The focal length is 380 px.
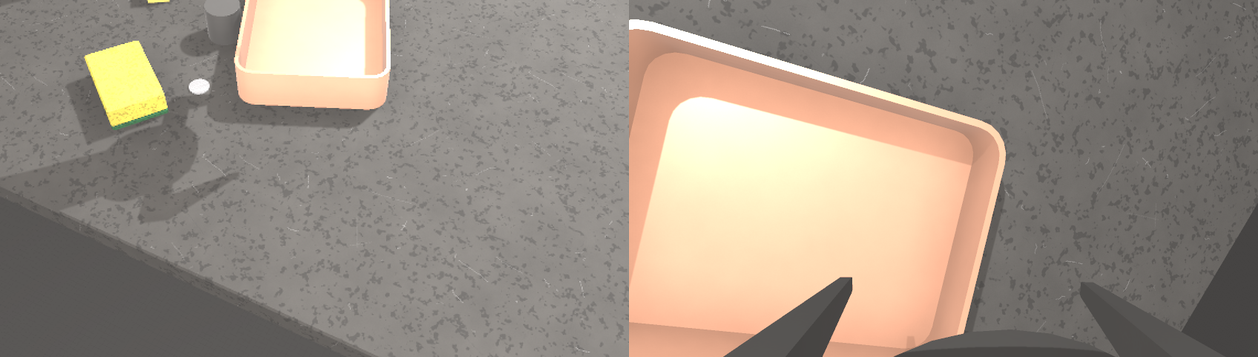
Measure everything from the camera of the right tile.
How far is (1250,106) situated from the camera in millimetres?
371

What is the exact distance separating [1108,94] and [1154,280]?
0.179 m

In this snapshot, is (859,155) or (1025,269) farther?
(1025,269)

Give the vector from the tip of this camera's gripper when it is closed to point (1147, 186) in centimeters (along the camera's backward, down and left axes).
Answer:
(-19.5, -3.5, -17.7)

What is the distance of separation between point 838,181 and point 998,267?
5.65 inches

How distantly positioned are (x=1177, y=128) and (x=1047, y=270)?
0.179 metres

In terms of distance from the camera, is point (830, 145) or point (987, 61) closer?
point (830, 145)

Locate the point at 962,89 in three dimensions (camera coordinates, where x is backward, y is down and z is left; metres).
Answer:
(-0.285, -0.068, -0.014)

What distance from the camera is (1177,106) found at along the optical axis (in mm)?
345

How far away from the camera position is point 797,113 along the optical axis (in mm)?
251

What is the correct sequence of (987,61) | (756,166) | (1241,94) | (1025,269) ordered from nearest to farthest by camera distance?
(756,166)
(987,61)
(1025,269)
(1241,94)

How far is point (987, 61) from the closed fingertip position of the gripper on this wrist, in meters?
0.196

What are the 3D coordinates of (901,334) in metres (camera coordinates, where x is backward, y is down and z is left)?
(-0.283, 0.117, 0.031)

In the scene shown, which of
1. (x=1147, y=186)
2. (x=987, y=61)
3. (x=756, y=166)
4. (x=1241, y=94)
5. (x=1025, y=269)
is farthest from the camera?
(x=1241, y=94)

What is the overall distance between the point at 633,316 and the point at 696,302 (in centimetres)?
3.5

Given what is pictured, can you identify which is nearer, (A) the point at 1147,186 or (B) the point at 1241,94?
(A) the point at 1147,186

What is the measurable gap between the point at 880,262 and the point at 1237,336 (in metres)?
1.981

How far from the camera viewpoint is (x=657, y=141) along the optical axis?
0.230m

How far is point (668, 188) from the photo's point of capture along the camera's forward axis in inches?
9.18

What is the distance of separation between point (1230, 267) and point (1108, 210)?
1672mm

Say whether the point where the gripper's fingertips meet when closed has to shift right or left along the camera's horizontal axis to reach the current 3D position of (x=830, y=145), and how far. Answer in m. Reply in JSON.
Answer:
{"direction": "left", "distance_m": 0.087}

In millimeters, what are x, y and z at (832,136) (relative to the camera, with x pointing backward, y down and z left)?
(-259, -28, 76)

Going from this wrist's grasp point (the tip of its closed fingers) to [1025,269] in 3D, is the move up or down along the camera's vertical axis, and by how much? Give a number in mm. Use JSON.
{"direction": "down", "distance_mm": 34}

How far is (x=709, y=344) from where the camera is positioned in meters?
0.230

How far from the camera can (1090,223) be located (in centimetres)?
32.7

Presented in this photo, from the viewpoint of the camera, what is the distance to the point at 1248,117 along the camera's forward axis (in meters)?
0.371

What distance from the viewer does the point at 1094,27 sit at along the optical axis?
314 millimetres
